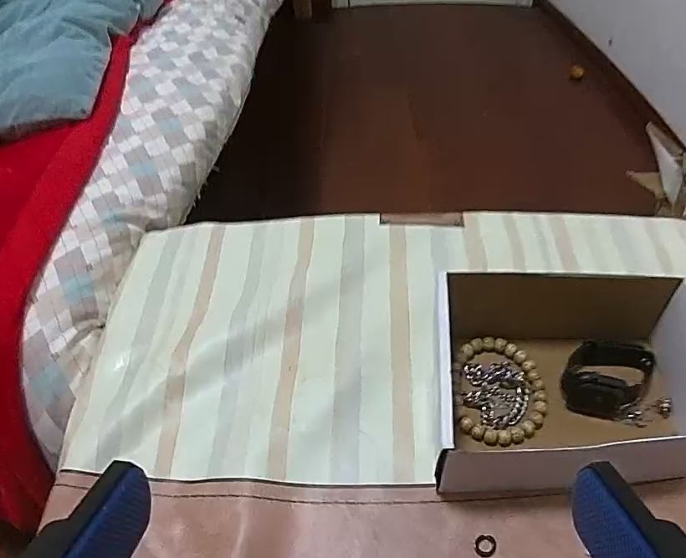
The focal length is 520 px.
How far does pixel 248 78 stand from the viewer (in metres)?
0.749

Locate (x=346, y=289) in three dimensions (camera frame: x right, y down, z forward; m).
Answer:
(0.003, 0.008, 0.393)

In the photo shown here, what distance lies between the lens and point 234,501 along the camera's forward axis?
0.940ft

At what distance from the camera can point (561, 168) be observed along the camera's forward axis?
3.912 ft

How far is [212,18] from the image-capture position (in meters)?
0.811

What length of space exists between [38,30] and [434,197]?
872mm

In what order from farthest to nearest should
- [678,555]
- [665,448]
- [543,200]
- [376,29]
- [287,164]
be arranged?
[376,29] > [287,164] > [543,200] > [665,448] > [678,555]

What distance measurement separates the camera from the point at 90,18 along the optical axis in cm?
62.0

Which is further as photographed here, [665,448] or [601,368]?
[601,368]

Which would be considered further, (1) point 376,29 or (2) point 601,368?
(1) point 376,29

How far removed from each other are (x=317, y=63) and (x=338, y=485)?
1637mm

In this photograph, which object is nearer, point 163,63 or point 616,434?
point 616,434

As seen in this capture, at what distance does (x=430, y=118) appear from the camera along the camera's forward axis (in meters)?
1.370

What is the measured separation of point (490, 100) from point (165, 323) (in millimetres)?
1322

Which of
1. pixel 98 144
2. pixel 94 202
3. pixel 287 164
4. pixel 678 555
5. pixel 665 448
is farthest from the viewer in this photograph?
pixel 287 164

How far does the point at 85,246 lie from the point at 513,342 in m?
0.366

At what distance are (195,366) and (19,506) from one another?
0.294 m

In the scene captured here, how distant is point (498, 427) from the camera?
0.995ft

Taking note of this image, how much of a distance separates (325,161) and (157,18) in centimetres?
57.1

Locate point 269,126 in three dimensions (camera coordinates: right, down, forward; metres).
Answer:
(-0.207, -0.432, 1.399)

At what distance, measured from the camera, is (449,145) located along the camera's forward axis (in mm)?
1275

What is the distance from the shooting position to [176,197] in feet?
1.739

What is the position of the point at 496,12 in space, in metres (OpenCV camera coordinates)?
(0.661, -1.184, 1.976)
